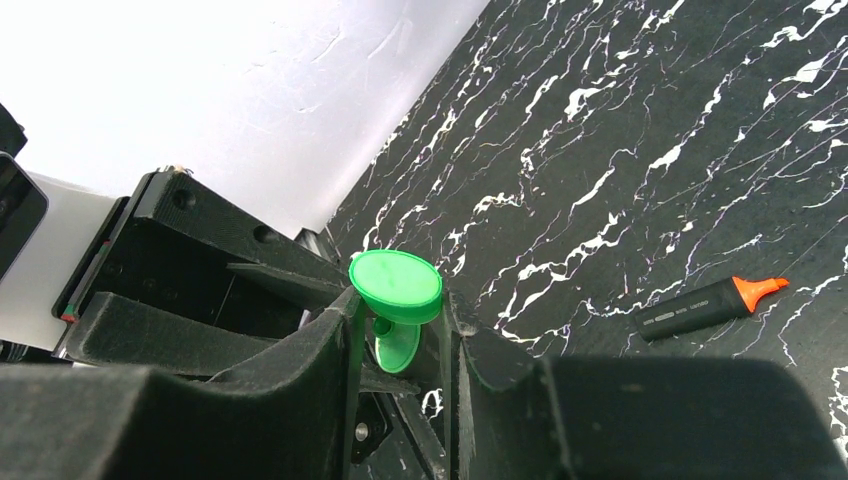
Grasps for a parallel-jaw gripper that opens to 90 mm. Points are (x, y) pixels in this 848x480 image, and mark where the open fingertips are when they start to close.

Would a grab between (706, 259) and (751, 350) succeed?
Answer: Yes

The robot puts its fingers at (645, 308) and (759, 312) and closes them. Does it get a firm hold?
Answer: No

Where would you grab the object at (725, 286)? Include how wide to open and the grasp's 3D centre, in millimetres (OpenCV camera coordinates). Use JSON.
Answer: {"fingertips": [[695, 278], [722, 339]], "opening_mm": 48, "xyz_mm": [209, 47, 317]}

